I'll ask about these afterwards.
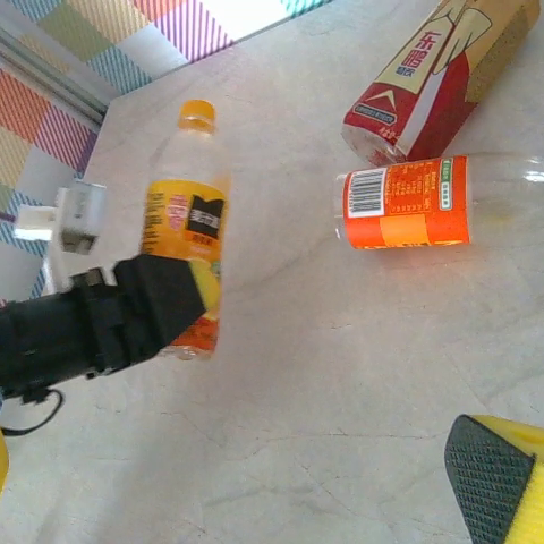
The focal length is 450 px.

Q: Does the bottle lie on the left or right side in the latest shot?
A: Left.
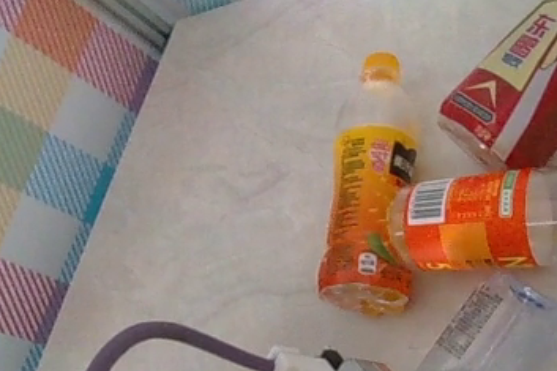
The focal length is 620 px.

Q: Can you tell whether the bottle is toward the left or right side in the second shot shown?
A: Right.
